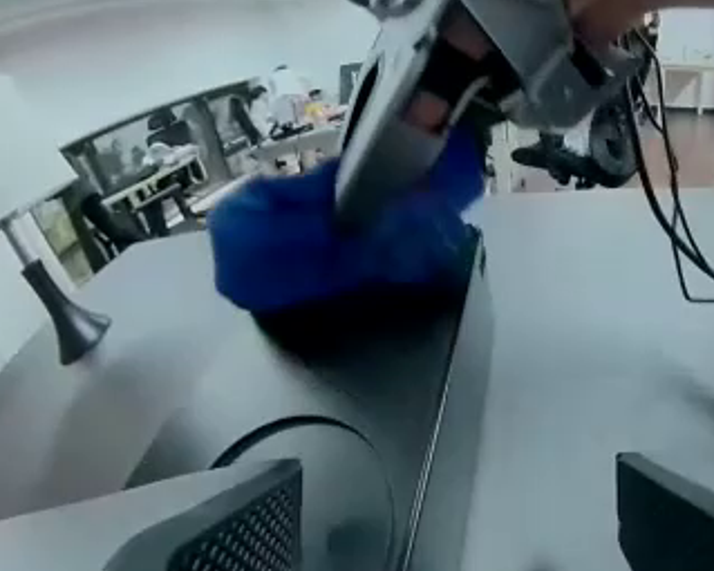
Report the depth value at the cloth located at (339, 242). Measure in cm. 18.1
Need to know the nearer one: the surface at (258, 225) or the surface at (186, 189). surface at (258, 225)
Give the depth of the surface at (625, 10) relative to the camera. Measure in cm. 9.1
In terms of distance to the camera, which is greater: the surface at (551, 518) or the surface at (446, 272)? surface at (446, 272)
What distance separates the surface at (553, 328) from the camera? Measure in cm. 21.2
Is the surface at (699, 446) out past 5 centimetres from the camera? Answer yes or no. Yes
